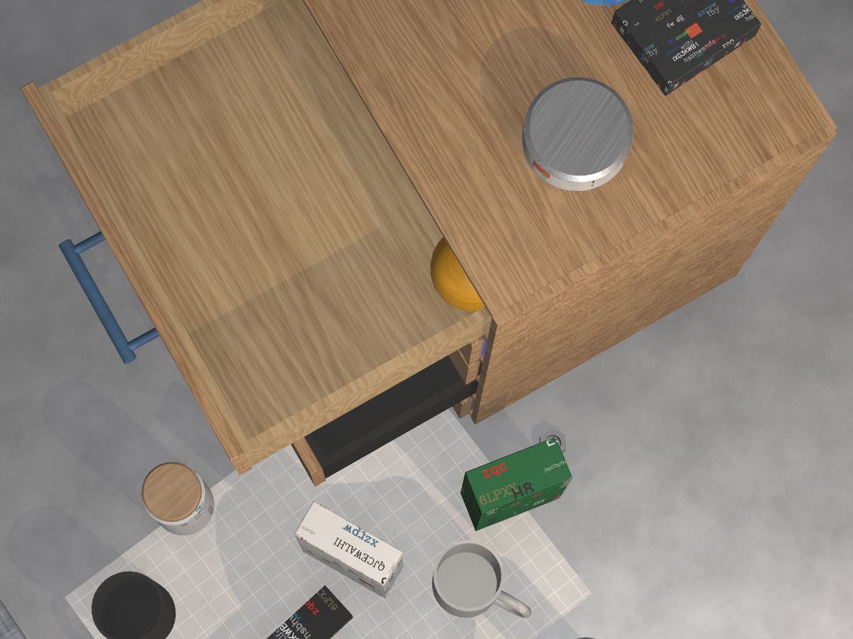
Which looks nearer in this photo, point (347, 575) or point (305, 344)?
point (305, 344)

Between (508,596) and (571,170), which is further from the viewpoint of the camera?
(508,596)

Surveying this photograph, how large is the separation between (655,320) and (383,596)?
0.39 metres

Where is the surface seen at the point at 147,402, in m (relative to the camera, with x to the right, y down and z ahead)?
(-0.284, 0.085, 2.104)

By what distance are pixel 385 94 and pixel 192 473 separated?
0.49 meters

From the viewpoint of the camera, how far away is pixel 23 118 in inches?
85.18

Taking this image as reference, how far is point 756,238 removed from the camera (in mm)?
1956

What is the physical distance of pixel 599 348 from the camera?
6.817 ft

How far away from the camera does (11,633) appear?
9.028 ft

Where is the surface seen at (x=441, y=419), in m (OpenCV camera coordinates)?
(0.015, 0.102, 2.103)

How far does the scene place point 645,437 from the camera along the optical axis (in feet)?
6.90

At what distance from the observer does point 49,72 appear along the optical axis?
2174 millimetres

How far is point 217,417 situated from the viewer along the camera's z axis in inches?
62.93

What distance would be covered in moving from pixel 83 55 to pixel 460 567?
0.67m

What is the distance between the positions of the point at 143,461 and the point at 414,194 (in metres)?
0.52

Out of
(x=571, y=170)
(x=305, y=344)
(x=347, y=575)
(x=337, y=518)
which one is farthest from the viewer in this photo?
(x=347, y=575)

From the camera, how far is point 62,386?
2.11 m

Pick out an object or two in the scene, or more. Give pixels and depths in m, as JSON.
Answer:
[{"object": "box", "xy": [515, 483], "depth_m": 1.924}]
